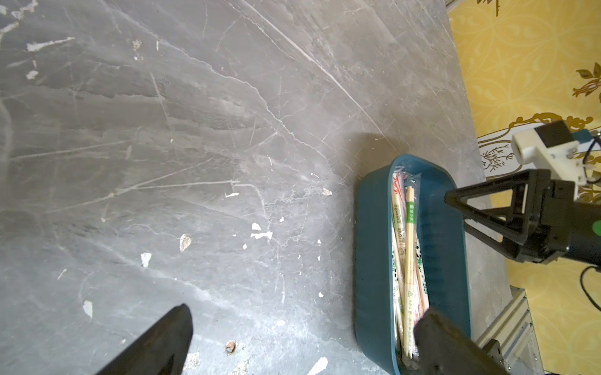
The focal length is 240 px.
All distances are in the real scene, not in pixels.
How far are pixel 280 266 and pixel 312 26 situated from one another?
0.984 feet

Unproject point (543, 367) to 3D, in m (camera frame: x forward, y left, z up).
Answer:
(0.565, -0.580, -0.403)

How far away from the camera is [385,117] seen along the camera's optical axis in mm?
385

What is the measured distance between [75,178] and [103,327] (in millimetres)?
102

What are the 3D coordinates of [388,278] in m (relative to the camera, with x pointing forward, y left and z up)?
(0.248, -0.092, -0.089)

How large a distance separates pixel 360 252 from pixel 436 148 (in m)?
0.29

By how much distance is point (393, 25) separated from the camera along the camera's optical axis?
1.463 feet

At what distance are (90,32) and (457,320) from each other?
1.581 ft

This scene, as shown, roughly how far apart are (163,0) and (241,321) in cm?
29.3

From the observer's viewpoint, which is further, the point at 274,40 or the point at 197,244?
the point at 274,40

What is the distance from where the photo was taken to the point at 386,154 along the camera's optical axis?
1.217 ft

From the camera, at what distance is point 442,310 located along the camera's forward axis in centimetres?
32.4

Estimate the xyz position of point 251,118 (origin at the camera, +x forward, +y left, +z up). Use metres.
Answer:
(0.254, 0.053, 0.070)

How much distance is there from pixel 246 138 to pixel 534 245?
11.88 inches

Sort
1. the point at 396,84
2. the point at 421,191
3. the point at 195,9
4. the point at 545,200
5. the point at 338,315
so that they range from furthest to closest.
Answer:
the point at 396,84 > the point at 421,191 > the point at 338,315 > the point at 195,9 > the point at 545,200

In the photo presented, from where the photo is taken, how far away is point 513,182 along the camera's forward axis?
0.25 meters

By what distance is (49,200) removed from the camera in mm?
161

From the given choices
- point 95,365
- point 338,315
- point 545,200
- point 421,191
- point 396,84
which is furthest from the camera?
point 396,84

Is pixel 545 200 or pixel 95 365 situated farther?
pixel 545 200

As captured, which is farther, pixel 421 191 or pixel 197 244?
pixel 421 191

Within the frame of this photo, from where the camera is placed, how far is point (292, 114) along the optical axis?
284mm

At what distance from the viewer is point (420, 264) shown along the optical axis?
33.0 centimetres

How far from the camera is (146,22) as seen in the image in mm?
212
